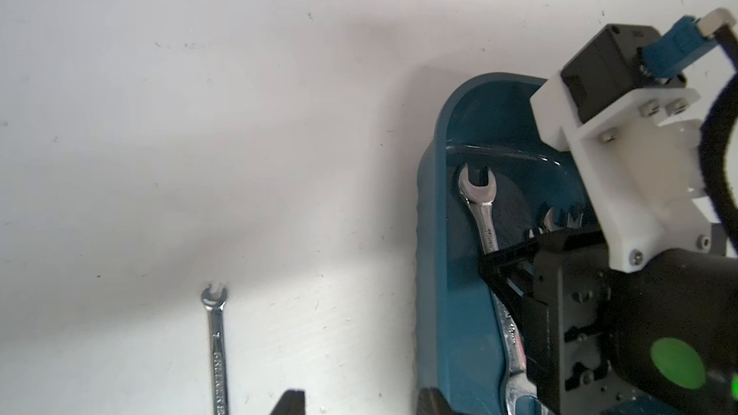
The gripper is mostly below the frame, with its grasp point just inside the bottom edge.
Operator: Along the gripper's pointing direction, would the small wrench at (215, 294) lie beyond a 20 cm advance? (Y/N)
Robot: N
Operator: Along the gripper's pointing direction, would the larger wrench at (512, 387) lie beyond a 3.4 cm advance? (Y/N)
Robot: Y
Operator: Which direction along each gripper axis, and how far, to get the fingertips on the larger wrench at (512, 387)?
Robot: right 9.8 cm / down 10.5 cm / forward 8.3 cm
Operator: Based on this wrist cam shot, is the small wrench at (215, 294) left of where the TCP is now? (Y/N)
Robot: Y
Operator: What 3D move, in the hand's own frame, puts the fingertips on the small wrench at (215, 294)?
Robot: left 9.0 cm / down 3.9 cm / forward 9.3 cm
